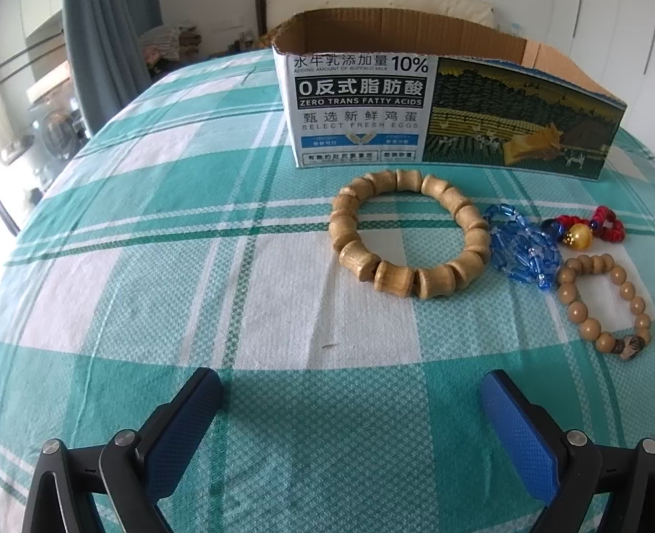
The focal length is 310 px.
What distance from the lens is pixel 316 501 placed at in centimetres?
8.2

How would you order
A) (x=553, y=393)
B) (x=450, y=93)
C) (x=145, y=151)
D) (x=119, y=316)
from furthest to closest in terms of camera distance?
(x=145, y=151)
(x=450, y=93)
(x=119, y=316)
(x=553, y=393)

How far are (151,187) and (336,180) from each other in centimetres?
14.3

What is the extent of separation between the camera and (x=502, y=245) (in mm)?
141

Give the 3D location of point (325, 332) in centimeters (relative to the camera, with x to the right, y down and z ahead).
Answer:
(-0.1, 2.7, 12.4)

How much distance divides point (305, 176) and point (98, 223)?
163mm

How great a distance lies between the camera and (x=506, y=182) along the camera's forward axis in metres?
0.188

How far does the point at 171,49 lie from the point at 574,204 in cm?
233.0

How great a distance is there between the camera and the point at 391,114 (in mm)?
171

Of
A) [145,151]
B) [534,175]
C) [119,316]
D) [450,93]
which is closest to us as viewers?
[119,316]

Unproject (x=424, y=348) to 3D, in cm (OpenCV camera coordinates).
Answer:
(3.9, 3.3, 11.7)

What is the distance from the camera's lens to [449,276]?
0.402ft

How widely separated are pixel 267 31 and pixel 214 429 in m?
2.414

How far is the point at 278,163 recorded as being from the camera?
207 mm

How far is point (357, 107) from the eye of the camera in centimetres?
16.7

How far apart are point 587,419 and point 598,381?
0.022 metres

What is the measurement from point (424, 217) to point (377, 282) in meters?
0.061

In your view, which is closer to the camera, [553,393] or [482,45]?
[553,393]

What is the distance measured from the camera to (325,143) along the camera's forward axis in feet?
0.613

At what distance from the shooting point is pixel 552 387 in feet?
0.320

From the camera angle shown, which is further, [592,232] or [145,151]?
[145,151]

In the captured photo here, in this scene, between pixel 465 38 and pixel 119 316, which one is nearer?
pixel 119 316

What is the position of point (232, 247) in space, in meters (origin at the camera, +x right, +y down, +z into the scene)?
(-0.050, -0.011, 0.158)
